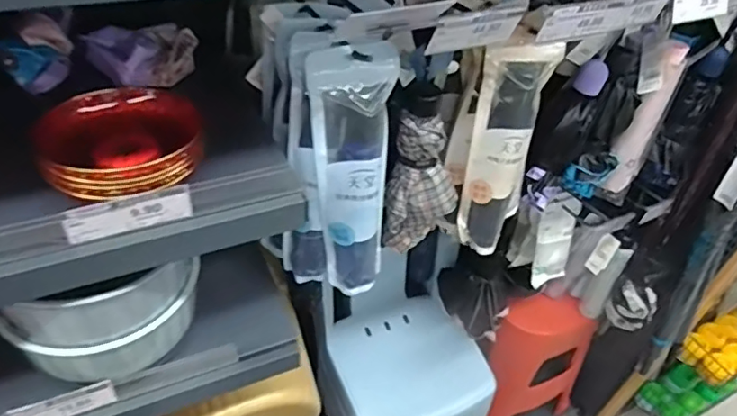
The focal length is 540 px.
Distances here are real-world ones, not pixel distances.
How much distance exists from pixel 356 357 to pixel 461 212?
601mm

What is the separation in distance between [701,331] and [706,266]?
0.519m

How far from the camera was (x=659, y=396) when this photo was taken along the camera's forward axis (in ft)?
5.100

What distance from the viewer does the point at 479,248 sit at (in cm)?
78.2

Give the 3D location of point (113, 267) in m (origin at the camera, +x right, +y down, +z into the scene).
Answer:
(-0.232, 0.055, 0.490)

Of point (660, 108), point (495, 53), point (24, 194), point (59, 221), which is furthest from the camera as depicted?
point (660, 108)

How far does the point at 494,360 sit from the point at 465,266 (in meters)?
0.319

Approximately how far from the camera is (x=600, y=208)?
3.534 feet

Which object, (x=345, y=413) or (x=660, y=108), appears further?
(x=345, y=413)

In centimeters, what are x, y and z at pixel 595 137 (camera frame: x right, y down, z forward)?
(34.6, -10.8, 83.0)

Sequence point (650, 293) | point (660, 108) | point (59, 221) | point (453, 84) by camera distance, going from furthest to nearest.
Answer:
point (650, 293) > point (660, 108) > point (453, 84) > point (59, 221)

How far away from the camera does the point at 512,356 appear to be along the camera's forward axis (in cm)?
135.6

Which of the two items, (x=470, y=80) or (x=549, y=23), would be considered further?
(x=470, y=80)

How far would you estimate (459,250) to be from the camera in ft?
4.040

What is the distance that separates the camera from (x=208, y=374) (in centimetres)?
66.5

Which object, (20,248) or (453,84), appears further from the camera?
(453,84)

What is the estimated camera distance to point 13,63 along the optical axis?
1.898ft

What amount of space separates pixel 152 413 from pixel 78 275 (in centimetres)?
25.3

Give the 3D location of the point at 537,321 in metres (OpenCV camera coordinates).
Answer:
(0.415, 0.279, 1.330)

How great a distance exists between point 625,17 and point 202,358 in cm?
63.2

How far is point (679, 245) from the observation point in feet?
3.535

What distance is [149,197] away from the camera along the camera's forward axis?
47.4 cm

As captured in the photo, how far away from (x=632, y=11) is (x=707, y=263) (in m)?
0.680
